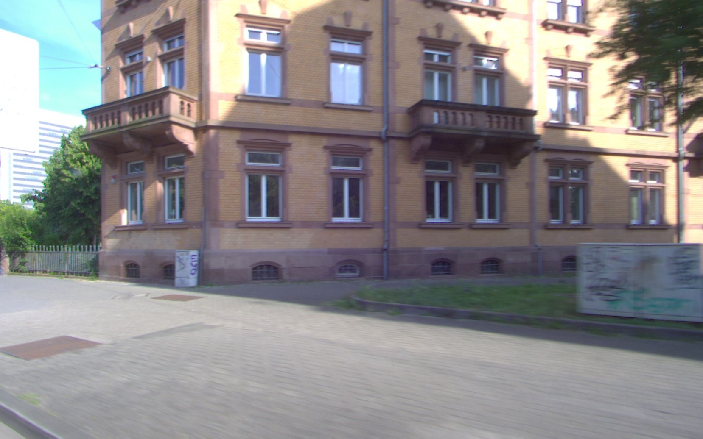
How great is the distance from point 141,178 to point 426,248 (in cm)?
989

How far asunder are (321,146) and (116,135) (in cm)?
669

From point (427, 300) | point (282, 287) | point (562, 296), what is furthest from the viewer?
point (282, 287)

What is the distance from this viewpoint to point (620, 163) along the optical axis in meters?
17.2

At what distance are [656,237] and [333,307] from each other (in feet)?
52.6

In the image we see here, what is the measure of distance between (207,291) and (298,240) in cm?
328

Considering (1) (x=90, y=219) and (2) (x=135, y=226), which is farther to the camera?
(1) (x=90, y=219)

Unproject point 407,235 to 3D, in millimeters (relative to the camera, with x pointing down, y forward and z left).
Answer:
(510, 13990, -1851)

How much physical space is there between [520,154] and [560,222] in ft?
11.5

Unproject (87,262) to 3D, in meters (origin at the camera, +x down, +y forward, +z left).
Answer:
(1.56, 15.07, 9.85)

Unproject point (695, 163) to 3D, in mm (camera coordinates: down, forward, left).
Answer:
(-2249, 18255, -14468)

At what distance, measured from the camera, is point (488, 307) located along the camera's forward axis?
281 inches

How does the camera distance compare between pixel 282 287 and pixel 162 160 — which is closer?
pixel 282 287

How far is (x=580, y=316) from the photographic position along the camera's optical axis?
6.39 m

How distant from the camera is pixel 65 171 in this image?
1369 inches

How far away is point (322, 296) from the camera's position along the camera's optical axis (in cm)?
965

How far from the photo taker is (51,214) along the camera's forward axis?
3894 centimetres

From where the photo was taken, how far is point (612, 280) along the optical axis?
614 cm

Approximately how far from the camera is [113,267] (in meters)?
14.2

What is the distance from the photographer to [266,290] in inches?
423

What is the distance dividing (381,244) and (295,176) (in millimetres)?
3519

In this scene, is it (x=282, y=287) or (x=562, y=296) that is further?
(x=282, y=287)

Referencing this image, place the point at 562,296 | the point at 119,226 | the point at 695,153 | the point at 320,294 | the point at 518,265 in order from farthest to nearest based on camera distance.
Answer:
1. the point at 695,153
2. the point at 518,265
3. the point at 119,226
4. the point at 320,294
5. the point at 562,296
